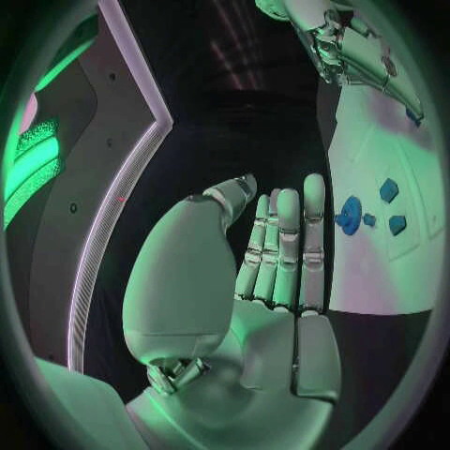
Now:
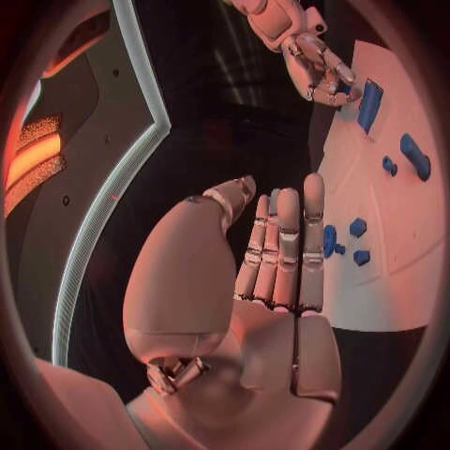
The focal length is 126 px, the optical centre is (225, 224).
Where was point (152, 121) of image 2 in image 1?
[153, 119]
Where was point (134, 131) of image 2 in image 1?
[136, 132]
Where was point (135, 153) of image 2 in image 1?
[138, 153]
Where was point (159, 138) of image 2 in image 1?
[162, 135]
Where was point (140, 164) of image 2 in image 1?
[144, 164]
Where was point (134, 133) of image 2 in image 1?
[136, 134]
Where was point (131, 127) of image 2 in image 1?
[132, 128]
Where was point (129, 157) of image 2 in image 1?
[133, 158]
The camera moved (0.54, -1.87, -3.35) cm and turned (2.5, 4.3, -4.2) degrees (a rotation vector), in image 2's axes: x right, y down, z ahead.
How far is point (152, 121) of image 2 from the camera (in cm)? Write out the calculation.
Match in image 1: (153, 119)
Lens distortion: too large to triangulate
Depth by eye: about 132.9 cm
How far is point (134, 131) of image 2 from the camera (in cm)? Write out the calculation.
Match in image 1: (136, 132)
Lens distortion: too large to triangulate
Depth by eye: about 116.7 cm
